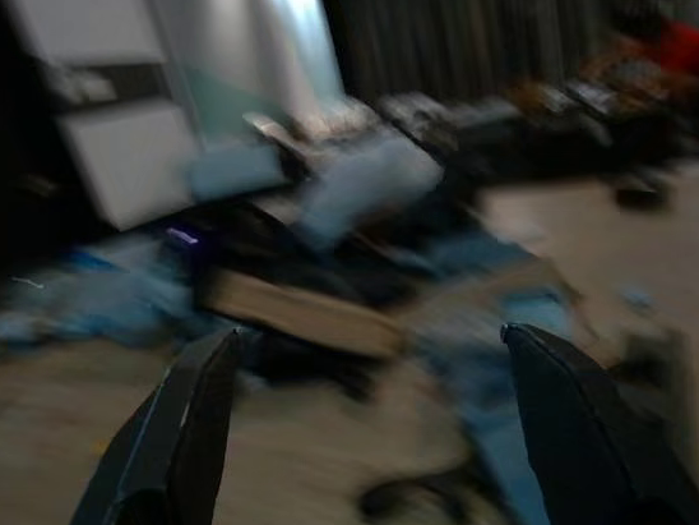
In this image, the depth of point (337,334) is roughly 36.0 cm.
In this image, the depth of point (272,341) is roughly 37.7 cm.
Of point (226,341) and point (621,497), the camera is farther from point (226,341).
For point (367,222) versus point (439,452), the deeper object is point (367,222).
